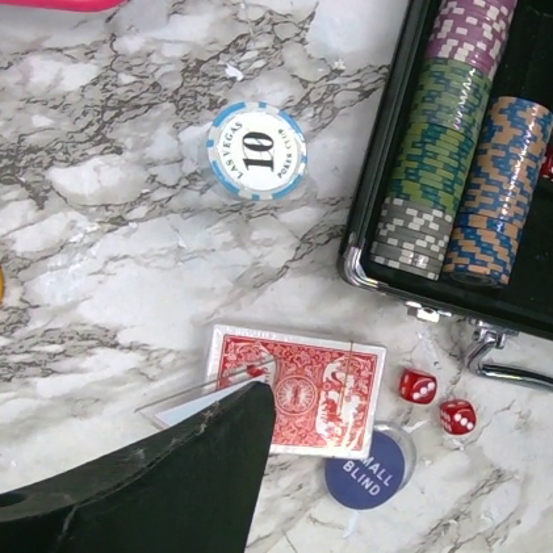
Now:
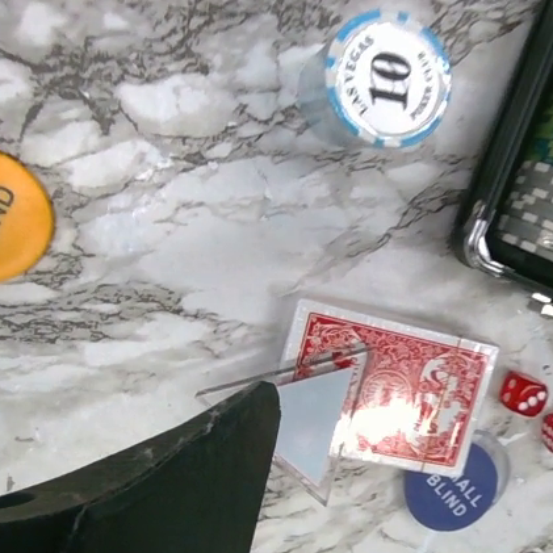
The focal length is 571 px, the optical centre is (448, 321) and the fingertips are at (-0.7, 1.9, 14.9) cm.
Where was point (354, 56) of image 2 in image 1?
[228, 137]
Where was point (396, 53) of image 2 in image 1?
[260, 131]
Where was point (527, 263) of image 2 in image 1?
[396, 277]
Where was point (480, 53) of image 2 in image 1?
[344, 116]
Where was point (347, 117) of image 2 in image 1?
[229, 181]
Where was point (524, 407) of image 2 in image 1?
[417, 397]
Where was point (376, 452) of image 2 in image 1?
[292, 444]
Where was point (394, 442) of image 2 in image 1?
[308, 434]
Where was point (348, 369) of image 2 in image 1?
[261, 377]
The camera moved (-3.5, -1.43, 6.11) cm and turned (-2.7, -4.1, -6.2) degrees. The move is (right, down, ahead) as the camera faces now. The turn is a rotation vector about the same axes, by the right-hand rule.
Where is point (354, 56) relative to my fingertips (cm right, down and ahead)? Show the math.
In image 1: (228, 137)
Lens distortion: small
Without the rotation = (228, 137) rotated by (2.7, 4.1, 6.2) degrees = (293, 91)
Shift in x = 293 − 354 = -61 px
Pixels from centre = 293 − 448 = -155 px
Depth = (focal length × move right − pixels from centre × move ahead) / shift = (571 × (-3.5) − (-155) × 6.11) / (-61) = (-1998.5 − (-947.05)) / (-61) = -1051.45 / (-61) = 17.2 cm
Right of the camera = (x − centre x) × depth / focal length = (354 − 448) × 17.2 / 571 = -2.8 cm
Down from the camera = (y − centre y) × depth / focal length = (56 − 321) × 17.2 / 571 = -8.0 cm
Offset = (right, down, depth) − fingertips = (-2.8, -8.0, 17.2) − (-0.7, 1.9, 14.9) = (-2.1, -9.9, 2.3) cm
Between the fingers? no
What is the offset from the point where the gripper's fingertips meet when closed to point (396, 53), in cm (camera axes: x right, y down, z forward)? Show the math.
In image 1: (260, 131)
Lens distortion: small
Without the rotation = (260, 131) rotated by (2.7, 4.1, 6.2) degrees = (324, 88)
Shift in x = 324 − 396 = -72 px
Pixels from centre = 324 − 448 = -124 px
Depth = (focal length × move right − pixels from centre × move ahead) / shift = (571 × (-3.5) − (-124) × 6.11) / (-72) = (-1998.5 − (-757.64)) / (-72) = -1240.86 / (-72) = 17.2 cm
Right of the camera = (x − centre x) × depth / focal length = (396 − 448) × 17.2 / 571 = -1.6 cm
Down from the camera = (y − centre y) × depth / focal length = (53 − 321) × 17.2 / 571 = -8.1 cm
Offset = (right, down, depth) − fingertips = (-1.6, -8.1, 17.2) − (-0.7, 1.9, 14.9) = (-0.9, -10.0, 2.3) cm
Between the fingers? no
